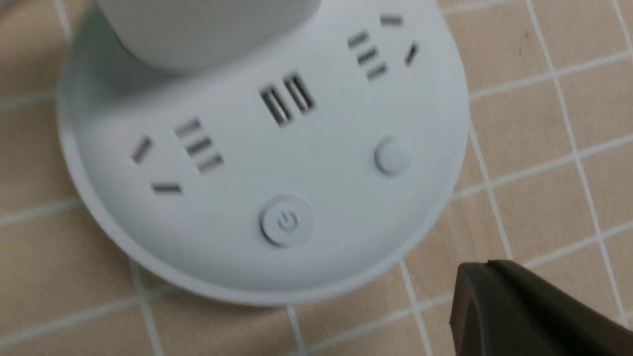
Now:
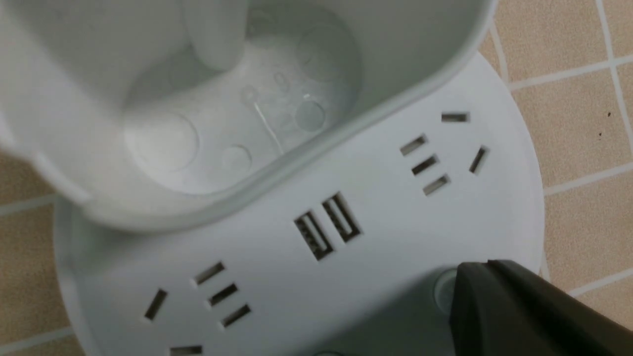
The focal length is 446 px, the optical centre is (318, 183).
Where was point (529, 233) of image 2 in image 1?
[454, 103]
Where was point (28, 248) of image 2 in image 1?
[34, 134]
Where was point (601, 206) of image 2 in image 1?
[525, 109]
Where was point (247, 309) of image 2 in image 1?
[220, 159]
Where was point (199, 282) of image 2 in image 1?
[178, 134]
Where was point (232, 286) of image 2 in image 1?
[207, 139]
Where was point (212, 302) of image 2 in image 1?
[190, 152]
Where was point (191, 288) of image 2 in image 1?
[171, 138]
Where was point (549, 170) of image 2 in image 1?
[478, 77]
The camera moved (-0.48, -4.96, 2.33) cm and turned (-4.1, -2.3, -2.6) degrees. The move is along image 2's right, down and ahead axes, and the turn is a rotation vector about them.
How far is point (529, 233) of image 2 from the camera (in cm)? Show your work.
In image 1: (454, 103)
Lens distortion: small
Without the rotation = (454, 103) rotated by (4.1, 2.3, 2.6) degrees = (480, 75)
Disparity in y = 75 - 233 = -158 px
Pixels from centre = 75 - 183 = -108 px
Depth = (focal length * move down - pixels from centre * move ahead) / disparity = (446 * (-4.96) - (-108) * 2.33) / (-158) = (-2212.16 - (-251.64)) / (-158) = -1960.52 / (-158) = 12.4 cm
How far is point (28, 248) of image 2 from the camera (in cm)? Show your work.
In image 1: (34, 134)
Lens distortion: small
Without the rotation = (34, 134) rotated by (4.1, 2.3, 2.6) degrees = (59, 91)
Disparity in y = 91 - 248 = -157 px
Pixels from centre = 91 - 183 = -92 px
Depth = (focal length * move down - pixels from centre * move ahead) / disparity = (446 * (-4.96) - (-92) * 2.33) / (-157) = (-2212.16 - (-214.36)) / (-157) = -1997.8 / (-157) = 12.7 cm
